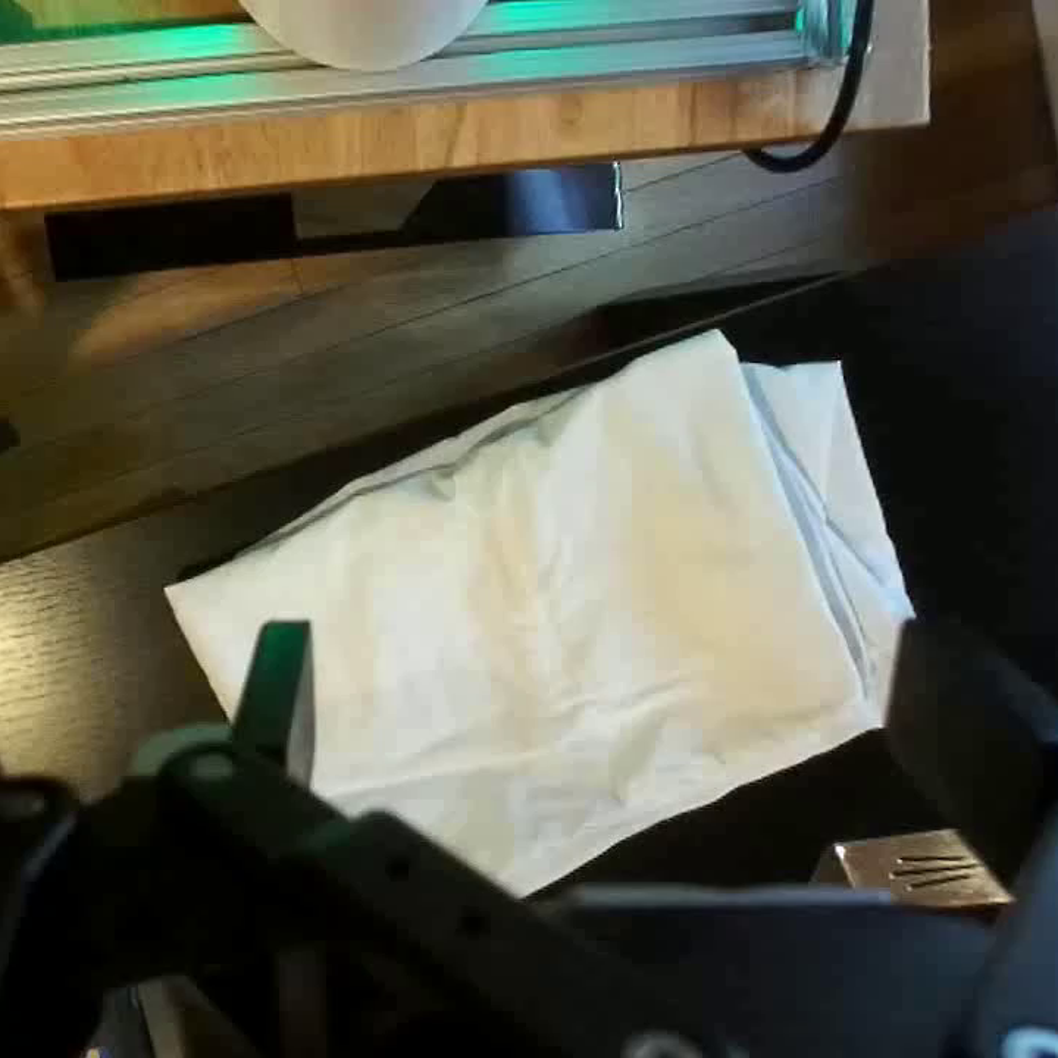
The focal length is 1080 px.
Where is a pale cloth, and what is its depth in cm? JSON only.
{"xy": [595, 592], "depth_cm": 59.9}
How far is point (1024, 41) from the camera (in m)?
1.430
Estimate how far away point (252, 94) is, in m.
0.568
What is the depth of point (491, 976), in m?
0.080
